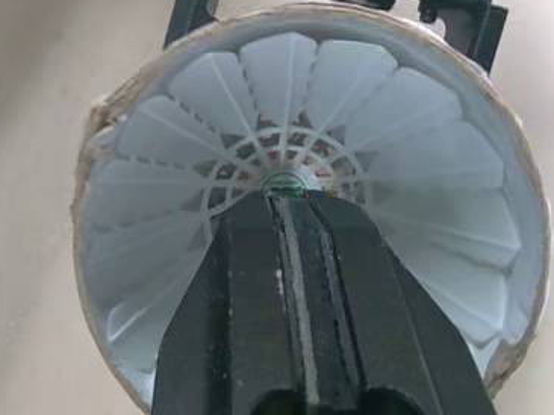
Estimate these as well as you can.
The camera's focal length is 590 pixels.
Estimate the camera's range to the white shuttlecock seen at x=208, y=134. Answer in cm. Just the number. 10.5
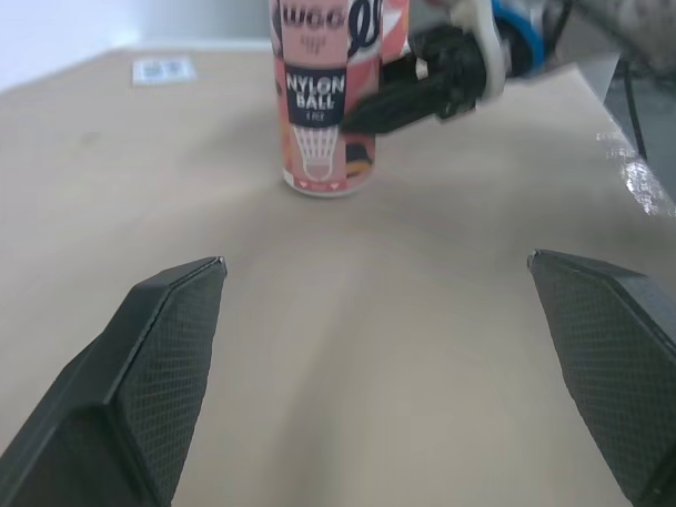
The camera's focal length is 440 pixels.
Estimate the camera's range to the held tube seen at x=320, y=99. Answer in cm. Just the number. 28.2
